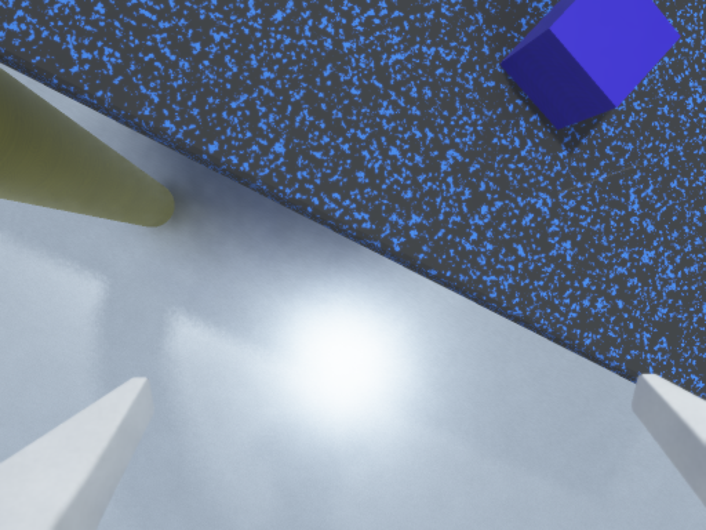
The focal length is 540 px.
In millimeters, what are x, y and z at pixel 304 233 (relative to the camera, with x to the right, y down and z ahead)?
(-103, -65, 1132)

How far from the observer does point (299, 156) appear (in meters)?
0.197

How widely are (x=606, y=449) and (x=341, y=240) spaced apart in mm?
815

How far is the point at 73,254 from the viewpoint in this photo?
3.434 ft

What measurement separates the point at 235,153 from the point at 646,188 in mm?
168

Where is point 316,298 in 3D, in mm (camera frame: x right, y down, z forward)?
(-78, 72, 1142)

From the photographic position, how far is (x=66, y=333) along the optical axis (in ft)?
3.442

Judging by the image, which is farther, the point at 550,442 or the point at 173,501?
the point at 550,442

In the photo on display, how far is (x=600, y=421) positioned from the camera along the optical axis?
4.215ft

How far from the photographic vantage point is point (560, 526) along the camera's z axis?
127.3 centimetres

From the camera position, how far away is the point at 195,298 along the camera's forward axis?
3.588 ft

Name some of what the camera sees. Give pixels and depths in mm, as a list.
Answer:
- block [589,55]: 179 mm

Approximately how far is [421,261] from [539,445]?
1.203 meters

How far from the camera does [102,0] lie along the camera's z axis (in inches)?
7.16

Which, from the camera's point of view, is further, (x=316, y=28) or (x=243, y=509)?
(x=243, y=509)

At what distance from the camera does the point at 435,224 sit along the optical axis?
0.207 meters

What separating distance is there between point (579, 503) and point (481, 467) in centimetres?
27.3

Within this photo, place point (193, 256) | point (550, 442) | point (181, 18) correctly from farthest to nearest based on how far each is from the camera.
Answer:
point (550, 442), point (193, 256), point (181, 18)
